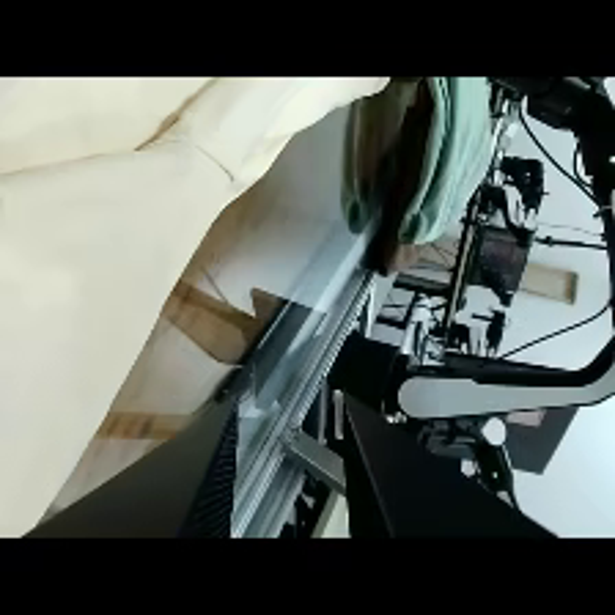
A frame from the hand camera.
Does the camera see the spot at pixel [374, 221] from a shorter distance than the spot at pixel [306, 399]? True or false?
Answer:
False
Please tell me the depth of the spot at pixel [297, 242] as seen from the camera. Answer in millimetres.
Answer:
676
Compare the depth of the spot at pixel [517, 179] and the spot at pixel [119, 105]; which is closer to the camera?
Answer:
spot at pixel [119, 105]
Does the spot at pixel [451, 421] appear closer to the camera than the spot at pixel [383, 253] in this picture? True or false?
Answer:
True
